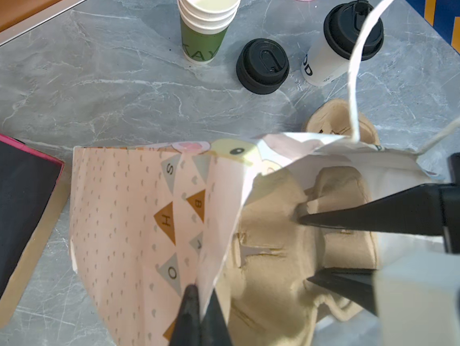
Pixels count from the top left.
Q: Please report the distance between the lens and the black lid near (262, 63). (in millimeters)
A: Approx. 455 mm.
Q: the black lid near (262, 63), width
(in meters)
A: Approx. 0.086 m.
